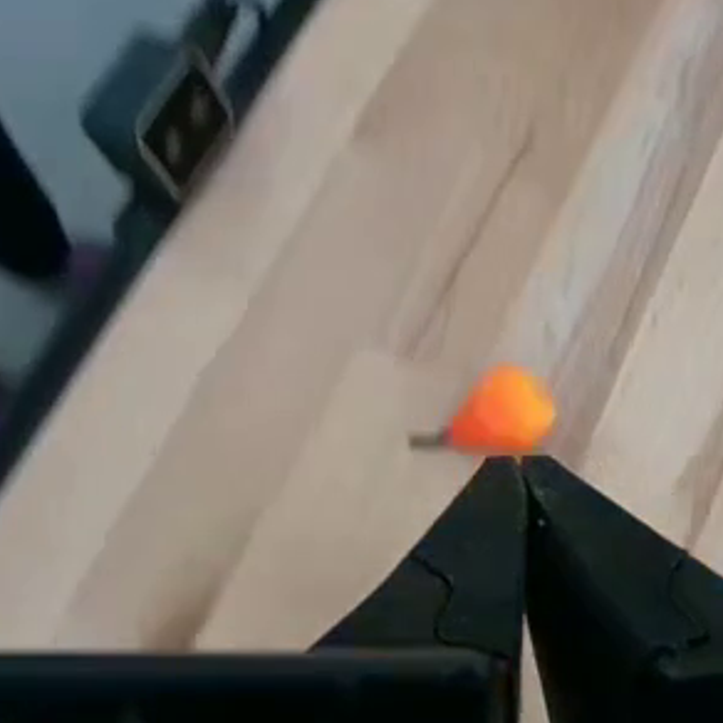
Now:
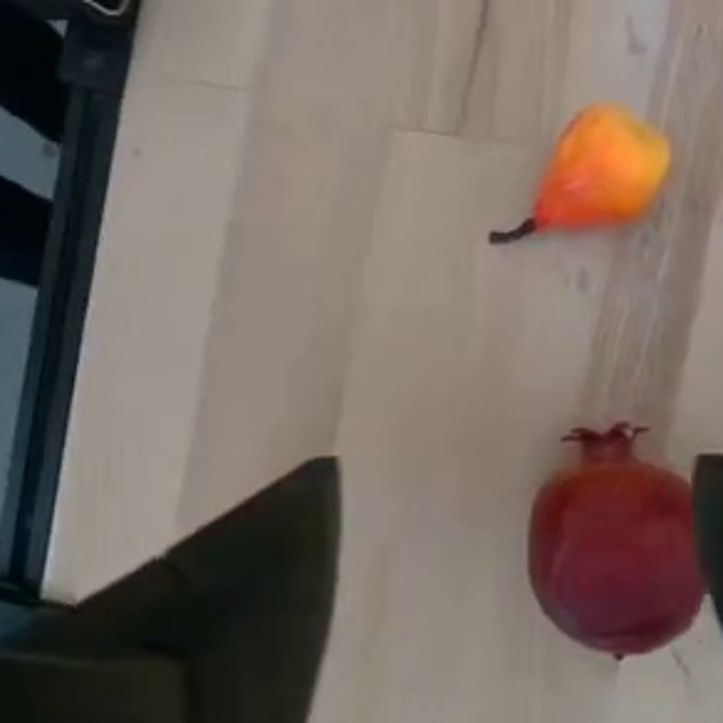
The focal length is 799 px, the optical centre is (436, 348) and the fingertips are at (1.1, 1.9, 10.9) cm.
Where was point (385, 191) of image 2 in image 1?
[340, 384]
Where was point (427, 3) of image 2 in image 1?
[411, 264]
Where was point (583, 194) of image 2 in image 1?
[489, 422]
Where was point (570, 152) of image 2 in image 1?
[487, 392]
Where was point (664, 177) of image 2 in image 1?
[550, 427]
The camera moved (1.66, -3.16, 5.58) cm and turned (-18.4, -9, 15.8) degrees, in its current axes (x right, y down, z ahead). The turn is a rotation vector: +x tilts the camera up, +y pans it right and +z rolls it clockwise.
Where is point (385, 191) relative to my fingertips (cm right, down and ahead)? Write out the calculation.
Match in image 1: (340, 384)
Lens distortion: small
With the camera's turn undone = (340, 384) rotated by (18.4, 9, -15.8) degrees = (442, 133)
Disparity in y = 133 - 191 = -58 px
Pixels from centre = 133 - 348 = -215 px
Depth = (focal length × move down - pixels from centre × move ahead) / disparity = (799 × (-3.16) - (-215) × 5.58) / (-58) = (-2524.84 - (-1199.7)) / (-58) = -1325.14 / (-58) = 22.8 cm
Right of the camera = (x - centre x) × depth / focal length = (385 - 436) × 22.8 / 799 = -1.5 cm
Down from the camera = (y - centre y) × depth / focal length = (191 - 348) × 22.8 / 799 = -4.5 cm
Offset = (right, down, depth) - fingertips = (-1.5, -4.5, 22.8) - (1.1, 1.9, 10.9) = (-2.6, -6.4, 11.9) cm
Between the fingers? no
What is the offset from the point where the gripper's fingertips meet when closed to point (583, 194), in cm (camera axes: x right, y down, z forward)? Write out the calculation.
Match in image 1: (489, 422)
Lens distortion: small
With the camera's turn undone = (489, 422) rotated by (18.4, 9, -15.8) degrees = (603, 127)
Disparity in y = 127 - 194 = -67 px
Pixels from centre = 127 - 348 = -221 px
Depth = (focal length × move down - pixels from centre × move ahead) / disparity = (799 × (-3.16) - (-221) × 5.58) / (-67) = (-2524.84 - (-1233.18)) / (-67) = -1291.66 / (-67) = 19.3 cm
Right of the camera = (x - centre x) × depth / focal length = (583 - 436) × 19.3 / 799 = 3.6 cm
Down from the camera = (y - centre y) × depth / focal length = (194 - 348) × 19.3 / 799 = -3.7 cm
Offset = (right, down, depth) - fingertips = (3.6, -3.7, 19.3) - (1.1, 1.9, 10.9) = (2.5, -5.6, 8.4) cm
Between the fingers? no
